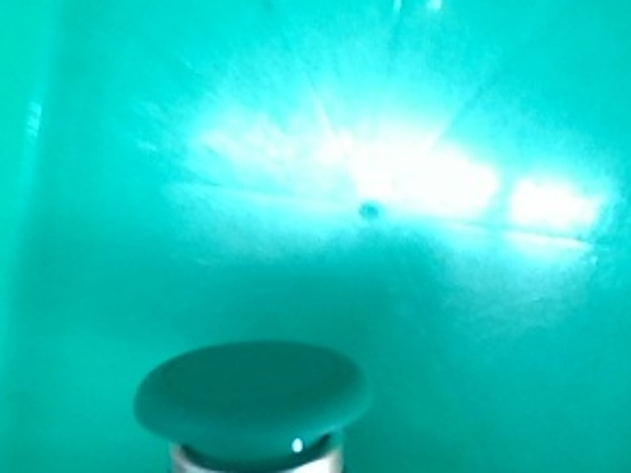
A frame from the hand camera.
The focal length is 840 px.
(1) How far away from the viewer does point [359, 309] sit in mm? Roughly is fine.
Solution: Approximately 254 mm.
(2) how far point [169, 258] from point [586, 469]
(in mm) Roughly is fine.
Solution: Approximately 142 mm.
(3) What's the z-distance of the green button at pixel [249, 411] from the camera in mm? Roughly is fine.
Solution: Approximately 138 mm.
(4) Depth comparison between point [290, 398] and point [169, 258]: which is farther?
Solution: Point [169, 258].
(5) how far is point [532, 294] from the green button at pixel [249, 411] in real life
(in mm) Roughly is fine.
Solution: Approximately 137 mm.
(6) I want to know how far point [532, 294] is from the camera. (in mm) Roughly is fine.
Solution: Approximately 251 mm.
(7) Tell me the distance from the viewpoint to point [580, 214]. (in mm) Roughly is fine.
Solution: Approximately 250 mm.
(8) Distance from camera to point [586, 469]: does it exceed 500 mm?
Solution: No.
